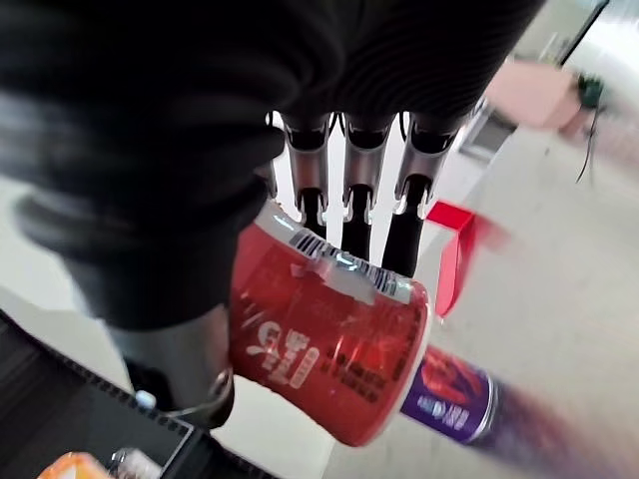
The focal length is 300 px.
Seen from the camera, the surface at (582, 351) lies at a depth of 7.3 in.
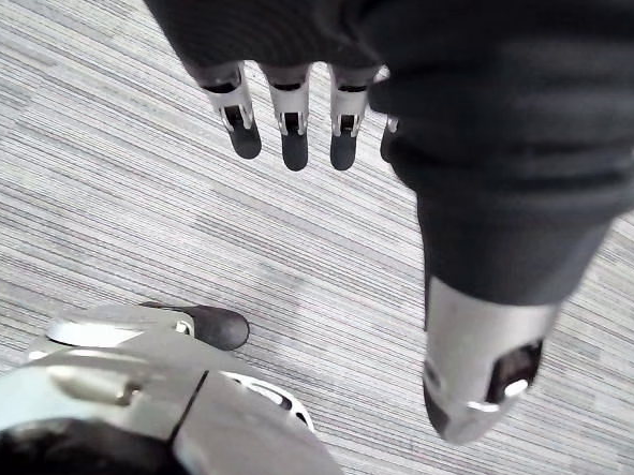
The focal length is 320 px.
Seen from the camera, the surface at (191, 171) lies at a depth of 22.7 in.
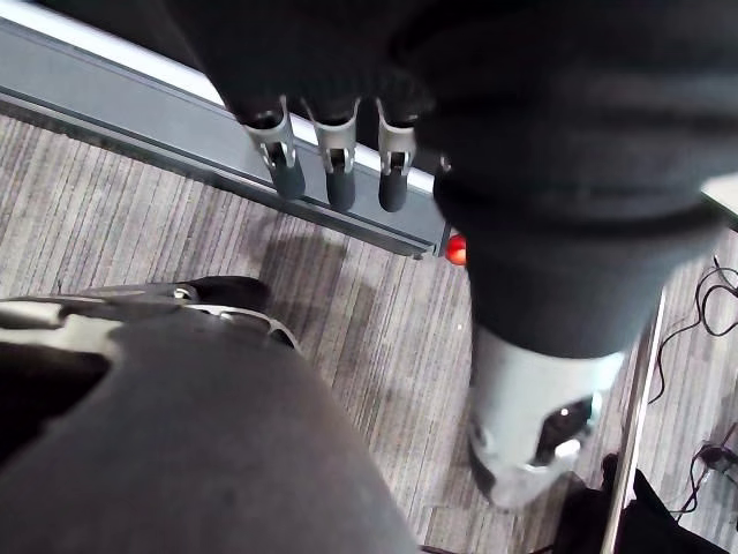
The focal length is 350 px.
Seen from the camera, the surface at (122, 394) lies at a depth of 3.8 in.
